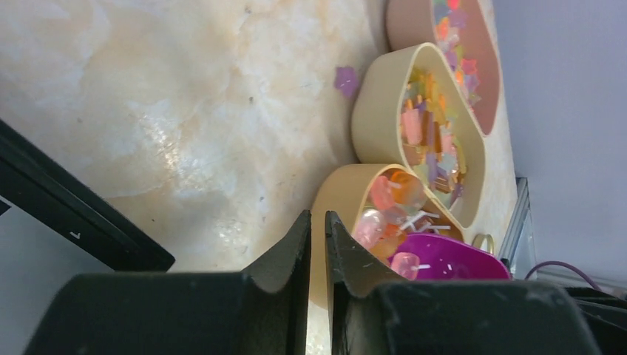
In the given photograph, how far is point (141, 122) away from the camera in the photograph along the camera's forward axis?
13.4 centimetres

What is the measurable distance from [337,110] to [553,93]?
0.523 m

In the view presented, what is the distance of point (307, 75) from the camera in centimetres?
20.3

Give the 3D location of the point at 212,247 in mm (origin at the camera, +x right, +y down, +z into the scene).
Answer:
(-54, 35, 161)

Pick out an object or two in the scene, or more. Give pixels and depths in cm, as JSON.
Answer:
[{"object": "loose purple star", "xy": [344, 80], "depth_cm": 22.6}]

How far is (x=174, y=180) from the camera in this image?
0.146 m

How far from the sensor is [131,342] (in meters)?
0.030

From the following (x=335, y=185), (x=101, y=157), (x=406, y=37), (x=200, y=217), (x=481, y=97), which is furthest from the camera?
(x=481, y=97)

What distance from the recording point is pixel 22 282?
0.094 metres

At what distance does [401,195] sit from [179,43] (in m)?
0.149

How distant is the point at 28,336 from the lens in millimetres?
96

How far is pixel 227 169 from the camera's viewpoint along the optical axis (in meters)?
0.165

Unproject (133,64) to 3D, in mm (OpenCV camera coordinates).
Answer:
(-77, -47, 131)

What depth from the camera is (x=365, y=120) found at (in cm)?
22.0

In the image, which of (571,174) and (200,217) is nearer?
(200,217)

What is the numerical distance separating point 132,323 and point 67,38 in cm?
12.9

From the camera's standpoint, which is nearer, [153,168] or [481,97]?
[153,168]

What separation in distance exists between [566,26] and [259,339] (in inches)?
25.35
